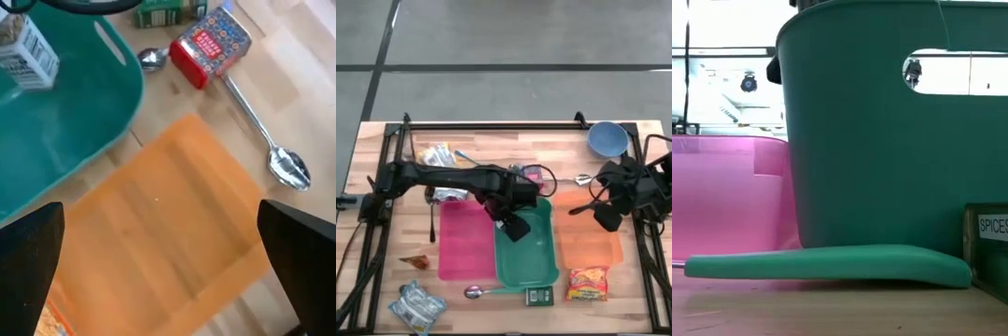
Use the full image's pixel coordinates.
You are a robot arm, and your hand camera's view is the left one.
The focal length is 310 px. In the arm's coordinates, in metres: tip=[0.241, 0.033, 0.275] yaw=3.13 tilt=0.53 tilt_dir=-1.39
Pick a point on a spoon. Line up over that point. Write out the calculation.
Spoon: at (264, 131)
Where the gripper would land: (173, 216)
Gap right in the picture: about 0.120 m
Gap up in the picture: about 0.111 m
Picture right, in the arm's axes = (cos(yaw), sin(yaw)) = (cos(3.13), sin(3.13)) = (-1.000, 0.012)
Picture up, in the arm's axes = (-sin(yaw), cos(yaw)) = (-0.012, -1.000)
Move = gap right * picture right + gap up * picture up = 0.120 * (-1.000, 0.012) + 0.111 * (-0.012, -1.000) = (-0.121, -0.110) m
New position = tip + move = (0.241, 0.033) + (-0.121, -0.110) = (0.120, -0.077) m
Length of the move = sqrt((-0.121)^2 + (-0.110)^2) = 0.164 m
Lined up to begin with (within 0.02 m)? 0.164 >= 0.02, so no
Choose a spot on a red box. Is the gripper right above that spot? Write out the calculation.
Red box: at (211, 42)
Where the gripper would land: (173, 216)
Gap right in the picture: about 0.050 m
Gap up in the picture: about 0.215 m
Picture right, in the arm's axes = (cos(yaw), sin(yaw)) = (cos(3.13), sin(3.13)) = (-1.000, 0.012)
Picture up, in the arm's axes = (-sin(yaw), cos(yaw)) = (-0.012, -1.000)
Move = gap right * picture right + gap up * picture up = 0.050 * (-1.000, 0.012) + 0.215 * (-0.012, -1.000) = (-0.053, -0.214) m
New position = tip + move = (0.241, 0.033) + (-0.053, -0.214) = (0.188, -0.181) m
Length of the move = sqrt((-0.053)^2 + (-0.214)^2) = 0.220 m
Lined up (within 0.02 m)? 0.220 >= 0.02, so no
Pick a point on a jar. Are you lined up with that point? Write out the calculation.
Jar: at (25, 47)
Where the gripper would land: (173, 216)
Gap right in the picture: about -0.140 m
Gap up in the picture: about 0.162 m
Picture right, in the arm's axes = (cos(yaw), sin(yaw)) = (cos(3.13), sin(3.13)) = (-1.000, 0.012)
Picture up, in the arm's axes = (-sin(yaw), cos(yaw)) = (-0.012, -1.000)
Move = gap right * picture right + gap up * picture up = -0.140 * (-1.000, 0.012) + 0.162 * (-0.012, -1.000) = (0.138, -0.164) m
New position = tip + move = (0.241, 0.033) + (0.138, -0.164) = (0.379, -0.131) m
Length of the move = sqrt(0.138^2 + (-0.164)^2) = 0.214 m
Lined up (within 0.02 m)? 0.214 >= 0.02, so no
